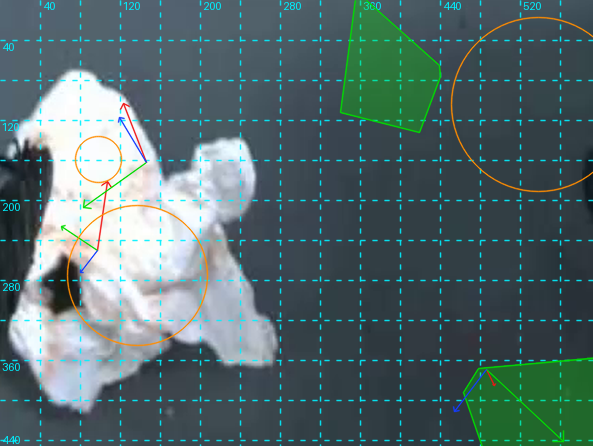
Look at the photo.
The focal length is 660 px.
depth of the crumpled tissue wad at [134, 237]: 5 inches
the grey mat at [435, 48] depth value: 9 inches
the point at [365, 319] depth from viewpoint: 7 inches
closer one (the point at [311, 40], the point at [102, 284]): the point at [102, 284]
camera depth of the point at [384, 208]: 7 inches
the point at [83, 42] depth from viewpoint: 8 inches
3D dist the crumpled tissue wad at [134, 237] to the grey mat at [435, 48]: 5 inches
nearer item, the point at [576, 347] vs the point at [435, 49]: the point at [576, 347]
